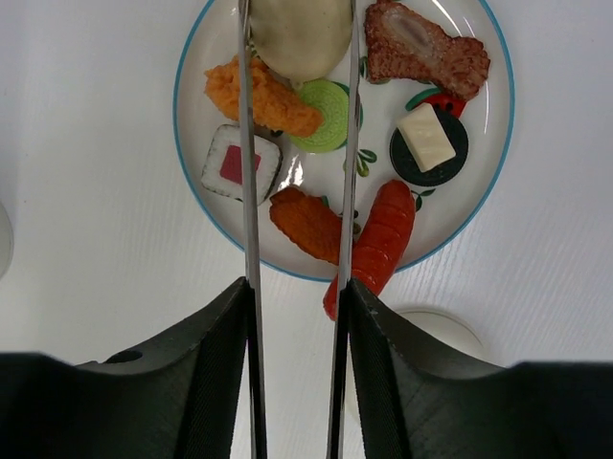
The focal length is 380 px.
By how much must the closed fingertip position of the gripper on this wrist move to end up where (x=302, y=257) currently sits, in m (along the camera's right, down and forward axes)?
(0.001, -0.003, 0.107)

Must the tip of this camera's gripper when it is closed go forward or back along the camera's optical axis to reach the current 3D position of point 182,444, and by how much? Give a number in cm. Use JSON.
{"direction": "back", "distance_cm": 8.8}

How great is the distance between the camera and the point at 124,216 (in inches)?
10.84

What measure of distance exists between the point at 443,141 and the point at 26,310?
34.0cm

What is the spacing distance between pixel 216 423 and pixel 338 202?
0.629 ft

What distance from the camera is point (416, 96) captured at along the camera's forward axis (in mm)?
230

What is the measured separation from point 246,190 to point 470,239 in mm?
153

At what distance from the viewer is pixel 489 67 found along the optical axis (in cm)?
21.7

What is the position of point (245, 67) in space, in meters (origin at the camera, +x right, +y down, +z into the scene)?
(-0.034, -0.092, 0.207)

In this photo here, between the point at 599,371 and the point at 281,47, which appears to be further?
the point at 281,47

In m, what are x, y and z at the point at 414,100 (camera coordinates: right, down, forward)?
(0.067, -0.082, 0.231)

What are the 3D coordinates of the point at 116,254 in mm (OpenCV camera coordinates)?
(-144, 17, 283)

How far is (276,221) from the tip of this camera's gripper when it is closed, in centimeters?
10.2

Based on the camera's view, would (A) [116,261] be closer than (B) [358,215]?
No

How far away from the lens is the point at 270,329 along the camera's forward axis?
285 mm

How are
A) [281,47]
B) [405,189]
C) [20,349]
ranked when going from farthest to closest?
[20,349] → [405,189] → [281,47]

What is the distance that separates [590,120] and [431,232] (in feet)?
0.389

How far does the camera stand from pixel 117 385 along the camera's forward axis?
4.0cm

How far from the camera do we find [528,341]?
26.7 cm

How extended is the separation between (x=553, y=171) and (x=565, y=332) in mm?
115

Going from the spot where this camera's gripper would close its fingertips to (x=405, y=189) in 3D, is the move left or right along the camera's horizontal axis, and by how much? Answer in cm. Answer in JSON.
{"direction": "right", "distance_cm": 6.4}

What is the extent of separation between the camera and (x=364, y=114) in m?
0.236

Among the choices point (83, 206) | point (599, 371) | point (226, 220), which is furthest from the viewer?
point (83, 206)

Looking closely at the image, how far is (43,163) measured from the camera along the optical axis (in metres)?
0.272

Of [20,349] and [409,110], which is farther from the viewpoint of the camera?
[20,349]

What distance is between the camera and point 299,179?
25.0 centimetres

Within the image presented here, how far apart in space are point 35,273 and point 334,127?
10.19 inches
